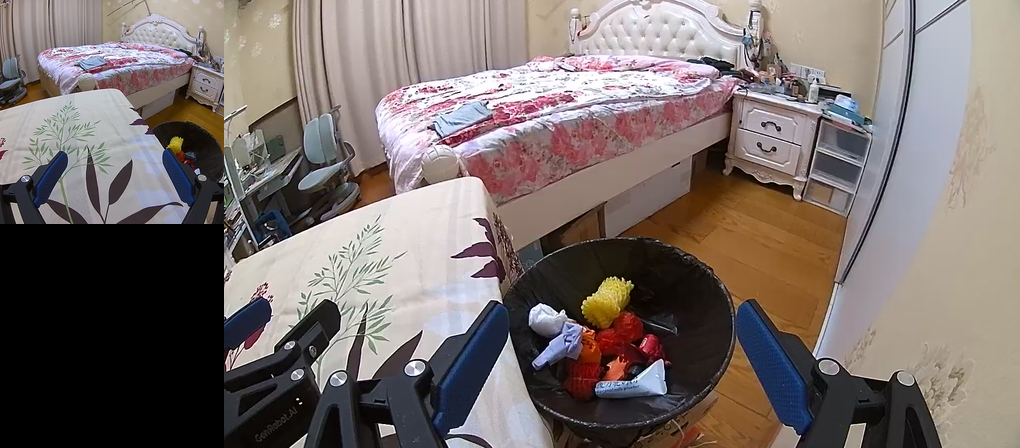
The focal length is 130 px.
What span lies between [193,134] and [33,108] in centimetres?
57.9

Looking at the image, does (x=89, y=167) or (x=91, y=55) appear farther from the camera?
(x=91, y=55)

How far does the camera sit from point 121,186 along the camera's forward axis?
0.18 metres

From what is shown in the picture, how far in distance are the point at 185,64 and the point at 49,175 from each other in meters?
1.70

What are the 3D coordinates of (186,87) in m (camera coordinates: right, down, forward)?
(1.180, -0.404, 1.796)

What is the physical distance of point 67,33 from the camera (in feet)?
7.98

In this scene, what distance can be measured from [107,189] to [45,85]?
2067 mm

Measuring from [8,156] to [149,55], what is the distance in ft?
4.61

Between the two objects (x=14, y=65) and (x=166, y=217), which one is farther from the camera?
(x=14, y=65)

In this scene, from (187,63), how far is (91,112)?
158.8cm

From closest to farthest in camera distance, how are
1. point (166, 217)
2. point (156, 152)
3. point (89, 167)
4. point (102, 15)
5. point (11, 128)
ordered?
1. point (166, 217)
2. point (89, 167)
3. point (156, 152)
4. point (11, 128)
5. point (102, 15)

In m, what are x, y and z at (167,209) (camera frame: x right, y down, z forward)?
(0.083, 0.146, 0.141)

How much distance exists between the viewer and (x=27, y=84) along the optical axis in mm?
2404

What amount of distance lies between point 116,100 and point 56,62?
3.081 feet

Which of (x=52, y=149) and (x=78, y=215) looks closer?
(x=78, y=215)

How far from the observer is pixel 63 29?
2314mm

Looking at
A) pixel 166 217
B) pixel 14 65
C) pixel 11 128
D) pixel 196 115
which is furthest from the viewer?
pixel 14 65

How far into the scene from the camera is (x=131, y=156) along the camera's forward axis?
0.764ft

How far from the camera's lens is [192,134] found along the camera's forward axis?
40.8 cm

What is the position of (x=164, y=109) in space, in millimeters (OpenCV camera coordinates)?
(645, -36, 1514)

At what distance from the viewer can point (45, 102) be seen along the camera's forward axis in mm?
416

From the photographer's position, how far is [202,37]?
1.41 meters

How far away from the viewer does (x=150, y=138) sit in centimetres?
27.3
